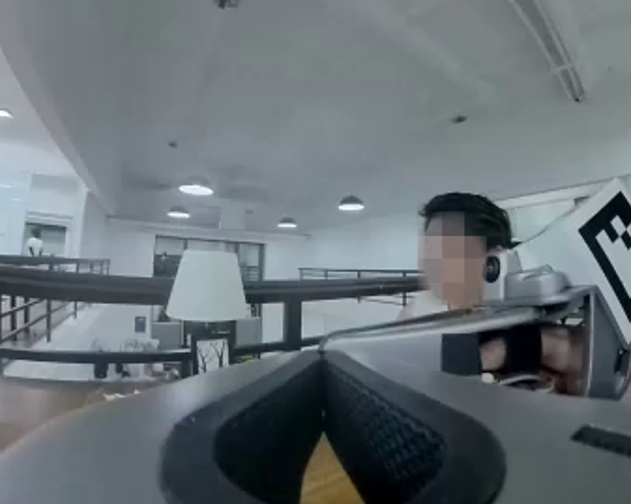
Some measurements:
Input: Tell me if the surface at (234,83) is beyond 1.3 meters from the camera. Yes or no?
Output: Yes.
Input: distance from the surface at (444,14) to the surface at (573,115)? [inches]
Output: 108.7 inches.
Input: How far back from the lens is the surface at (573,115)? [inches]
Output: 114.6 inches.
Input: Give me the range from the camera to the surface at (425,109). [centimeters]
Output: 325.6 centimeters.
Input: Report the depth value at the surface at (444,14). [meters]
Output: 1.950 meters.
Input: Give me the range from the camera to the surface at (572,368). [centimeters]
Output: 10.6 centimeters.
